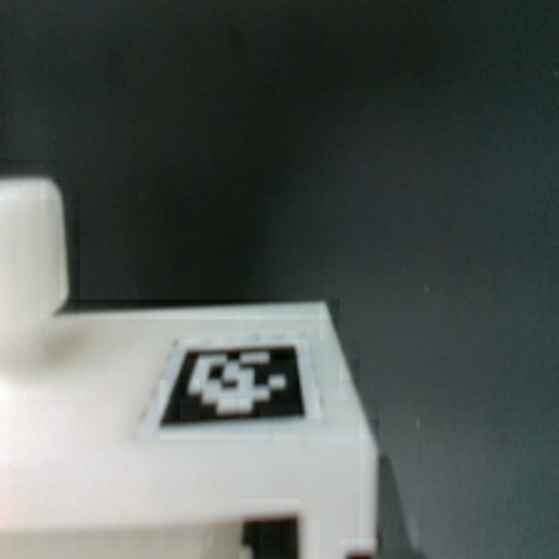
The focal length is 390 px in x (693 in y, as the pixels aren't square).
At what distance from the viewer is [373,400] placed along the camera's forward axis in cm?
14.6

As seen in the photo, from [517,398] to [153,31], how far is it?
150 millimetres

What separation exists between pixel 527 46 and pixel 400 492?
100 millimetres

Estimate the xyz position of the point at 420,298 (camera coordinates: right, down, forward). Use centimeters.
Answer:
(5.0, 0.5, 14.3)

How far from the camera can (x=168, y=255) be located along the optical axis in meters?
0.14

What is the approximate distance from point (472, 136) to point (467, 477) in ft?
0.24

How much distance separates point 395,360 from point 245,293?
0.185 ft

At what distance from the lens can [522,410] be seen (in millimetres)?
149

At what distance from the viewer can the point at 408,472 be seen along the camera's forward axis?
5.89 inches

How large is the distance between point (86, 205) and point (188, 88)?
41mm

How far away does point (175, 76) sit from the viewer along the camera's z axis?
5.14 inches

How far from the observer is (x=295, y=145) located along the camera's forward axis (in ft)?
0.44

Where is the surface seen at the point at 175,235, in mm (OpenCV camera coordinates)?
(-37, -8, 136)

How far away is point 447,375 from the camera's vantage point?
0.480ft

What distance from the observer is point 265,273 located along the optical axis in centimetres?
13.9

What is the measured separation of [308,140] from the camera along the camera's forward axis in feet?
0.44

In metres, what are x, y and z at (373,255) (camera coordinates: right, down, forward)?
(0.032, -0.004, 0.140)

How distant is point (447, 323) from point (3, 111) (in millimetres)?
158
